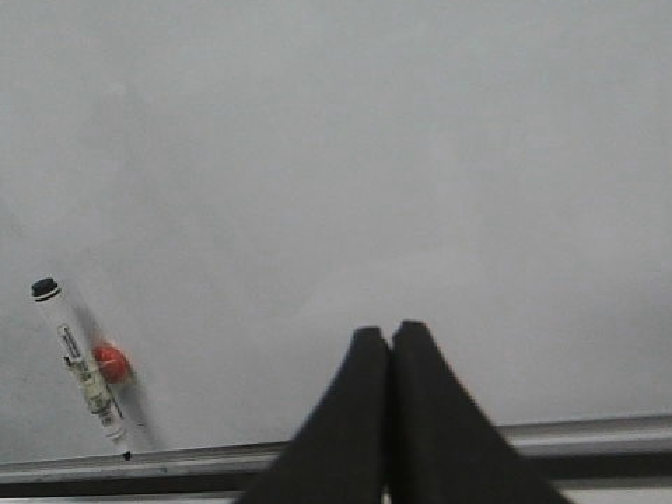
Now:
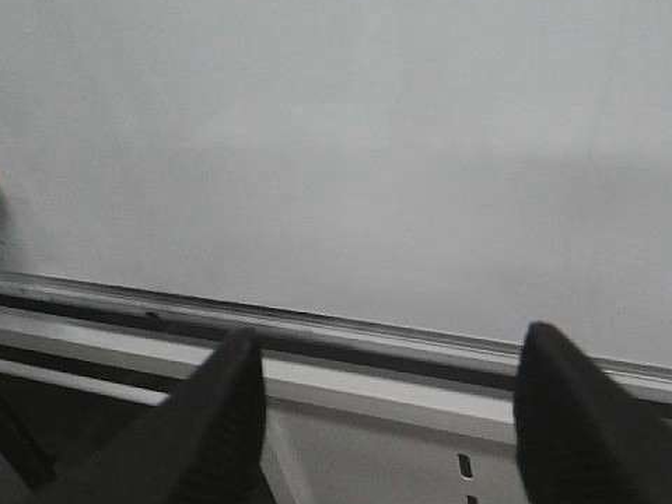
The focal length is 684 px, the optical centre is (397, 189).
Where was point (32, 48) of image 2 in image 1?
[144, 237]
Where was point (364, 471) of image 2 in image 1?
out of view
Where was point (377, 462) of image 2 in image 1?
out of view
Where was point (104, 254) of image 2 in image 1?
[228, 414]
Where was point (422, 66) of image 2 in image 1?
[455, 163]
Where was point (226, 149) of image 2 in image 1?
[311, 283]
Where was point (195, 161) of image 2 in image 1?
[288, 302]
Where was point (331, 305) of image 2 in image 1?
hidden
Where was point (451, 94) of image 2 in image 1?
[487, 181]
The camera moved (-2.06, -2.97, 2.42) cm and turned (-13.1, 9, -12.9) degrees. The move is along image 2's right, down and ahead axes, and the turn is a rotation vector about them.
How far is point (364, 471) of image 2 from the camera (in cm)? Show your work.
In image 1: out of view, so can't triangulate
Depth by eye ≈ 45.4 cm
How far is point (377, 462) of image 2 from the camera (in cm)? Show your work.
In image 1: out of view, so can't triangulate
Depth by eye ≈ 44.4 cm
